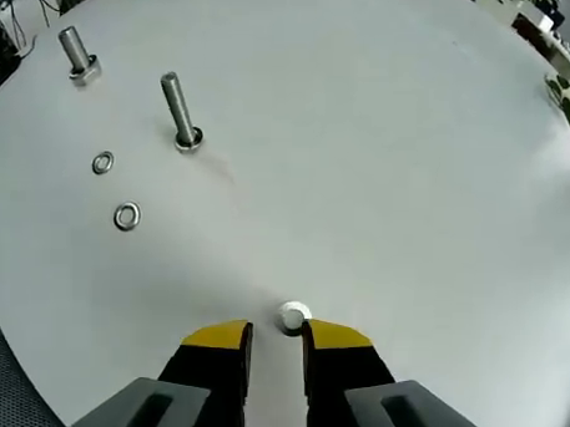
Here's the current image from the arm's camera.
Question: For this image, determine the depth of the upright stud at [180, 111]. Give it in millimetres.
Answer: 133

Question: dist the spot at pixel [257, 257] to the spot at pixel [195, 50]? Give it in millimetres.
Answer: 206

Question: Which is closer: the washer at [293, 315], the counter at [412, 133]?
Answer: washer

Question: Estimate how far from the lens the spot at pixel [356, 276] is. Give it in millimetres.
Answer: 144

Question: If I'm looking through this camera, how far away is the spot at pixel [155, 313]? Give it in millimetres.
Answer: 126

Question: If I'm looking through this camera, how far away is the spot at pixel [418, 321]? Give it in millimetres.
Answer: 136

Question: Order the spot at pixel [195, 50] and the spot at pixel [257, 257] by distance to the camera: which is closest?
Answer: spot at pixel [257, 257]

